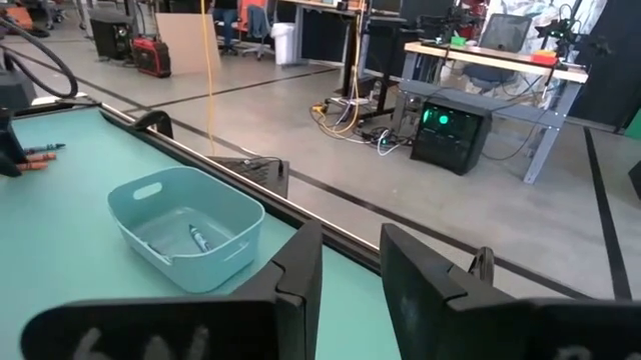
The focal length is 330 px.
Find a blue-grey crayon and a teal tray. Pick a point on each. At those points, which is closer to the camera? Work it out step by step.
Blue-grey crayon: at (198, 239), depth ≈ 36.3 cm
Teal tray: at (176, 208), depth ≈ 40.1 cm
Depths: 36.3 < 40.1
Closer to the camera: blue-grey crayon
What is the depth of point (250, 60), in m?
4.872
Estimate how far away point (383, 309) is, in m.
0.316
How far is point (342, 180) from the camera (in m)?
2.143
